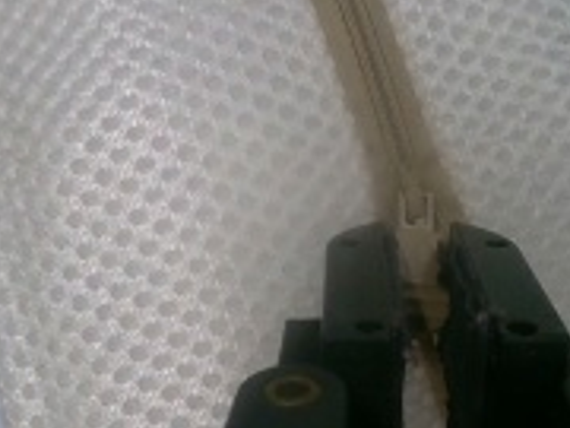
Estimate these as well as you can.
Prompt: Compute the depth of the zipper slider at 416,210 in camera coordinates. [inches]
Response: Looks like 4.2 in.

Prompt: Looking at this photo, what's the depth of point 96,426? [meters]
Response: 0.123 m or so.

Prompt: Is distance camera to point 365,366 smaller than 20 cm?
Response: Yes.

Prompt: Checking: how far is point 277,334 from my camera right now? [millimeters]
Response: It's 106 mm away.

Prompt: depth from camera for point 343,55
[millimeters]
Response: The camera is 128 mm from point 343,55.

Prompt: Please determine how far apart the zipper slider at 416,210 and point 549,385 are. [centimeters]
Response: 4.0 cm or so.

